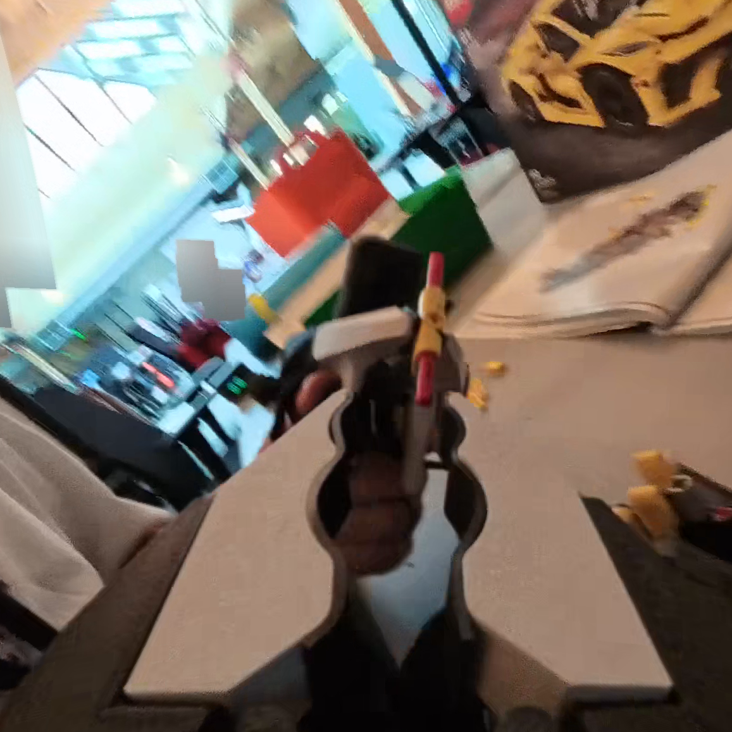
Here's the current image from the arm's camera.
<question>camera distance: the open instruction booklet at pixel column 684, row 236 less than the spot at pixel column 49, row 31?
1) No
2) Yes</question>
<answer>2)</answer>
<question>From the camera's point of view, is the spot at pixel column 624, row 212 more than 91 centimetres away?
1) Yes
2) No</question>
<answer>2)</answer>
